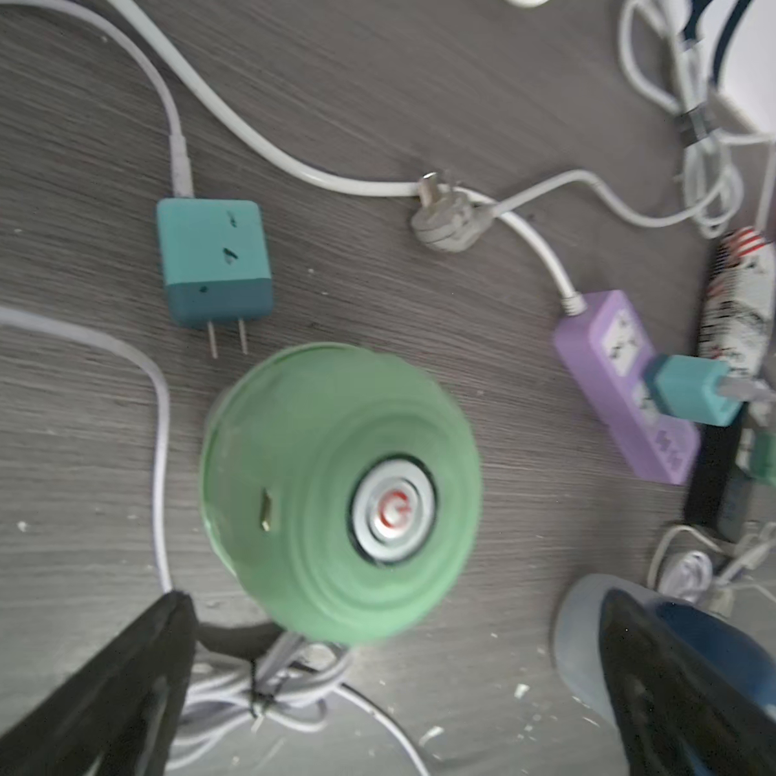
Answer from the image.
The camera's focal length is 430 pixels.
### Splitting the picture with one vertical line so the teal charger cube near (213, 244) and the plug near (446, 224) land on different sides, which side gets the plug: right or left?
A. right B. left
A. right

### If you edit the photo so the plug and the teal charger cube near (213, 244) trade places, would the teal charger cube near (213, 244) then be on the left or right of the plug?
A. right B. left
A. right

